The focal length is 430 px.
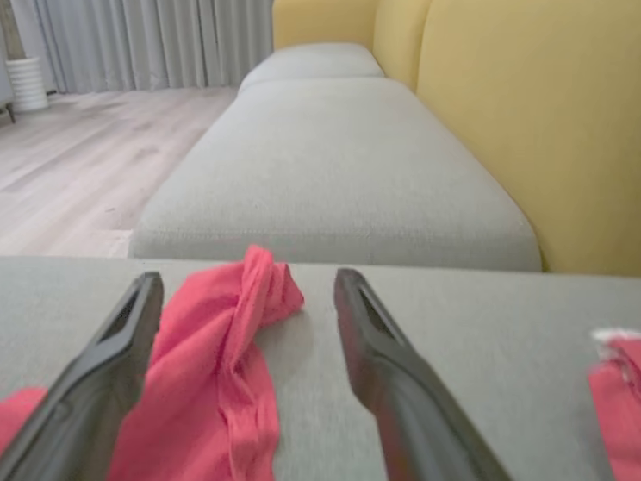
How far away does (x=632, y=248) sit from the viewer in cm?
51.3

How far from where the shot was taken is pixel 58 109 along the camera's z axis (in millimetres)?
2832

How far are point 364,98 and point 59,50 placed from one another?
3.399 meters

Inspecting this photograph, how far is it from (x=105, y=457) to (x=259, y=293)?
0.201m

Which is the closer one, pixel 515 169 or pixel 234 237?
pixel 234 237

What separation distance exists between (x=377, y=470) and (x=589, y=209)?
1.482 feet

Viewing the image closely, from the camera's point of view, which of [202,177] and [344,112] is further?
[344,112]

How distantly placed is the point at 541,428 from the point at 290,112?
868mm

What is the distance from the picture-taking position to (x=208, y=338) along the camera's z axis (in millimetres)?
235

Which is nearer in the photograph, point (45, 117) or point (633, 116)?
point (633, 116)

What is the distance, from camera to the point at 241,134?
33.64 inches

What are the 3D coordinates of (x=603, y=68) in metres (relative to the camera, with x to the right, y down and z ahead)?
(0.307, -0.189, 0.522)

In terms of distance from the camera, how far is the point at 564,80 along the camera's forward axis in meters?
0.596

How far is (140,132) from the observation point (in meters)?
2.262

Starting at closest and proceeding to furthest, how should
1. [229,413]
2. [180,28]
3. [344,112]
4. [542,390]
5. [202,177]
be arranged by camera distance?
[229,413]
[542,390]
[202,177]
[344,112]
[180,28]

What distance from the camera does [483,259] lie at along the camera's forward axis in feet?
1.832

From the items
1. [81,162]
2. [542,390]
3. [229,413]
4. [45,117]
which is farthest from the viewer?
[45,117]

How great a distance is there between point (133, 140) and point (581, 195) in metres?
2.067

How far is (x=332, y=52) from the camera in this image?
217.7 cm

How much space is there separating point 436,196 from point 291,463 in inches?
18.10

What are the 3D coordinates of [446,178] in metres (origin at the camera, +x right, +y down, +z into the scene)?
(0.179, -0.090, 0.659)

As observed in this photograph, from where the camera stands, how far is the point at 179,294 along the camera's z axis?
25.4cm

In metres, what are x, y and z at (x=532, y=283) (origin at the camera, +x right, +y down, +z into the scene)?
(0.182, 0.037, 0.405)
